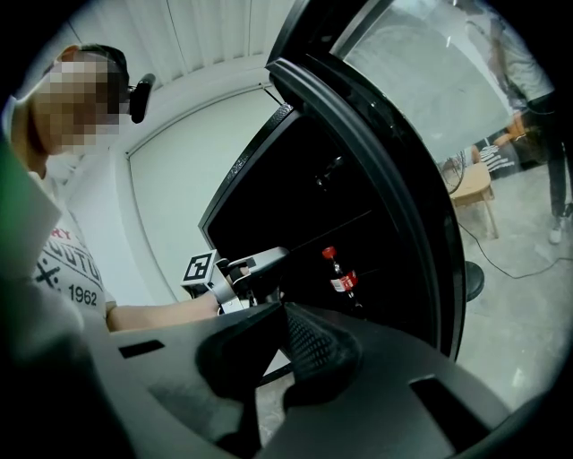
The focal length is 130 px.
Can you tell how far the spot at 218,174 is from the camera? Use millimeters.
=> 942 mm
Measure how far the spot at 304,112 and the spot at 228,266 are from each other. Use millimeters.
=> 242 mm
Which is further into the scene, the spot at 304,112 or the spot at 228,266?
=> the spot at 228,266
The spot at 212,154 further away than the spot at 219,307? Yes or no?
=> yes
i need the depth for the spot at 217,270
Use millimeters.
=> 192 mm
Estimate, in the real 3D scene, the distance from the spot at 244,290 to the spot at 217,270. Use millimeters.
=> 61 mm
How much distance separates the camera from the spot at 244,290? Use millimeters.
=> 218 mm
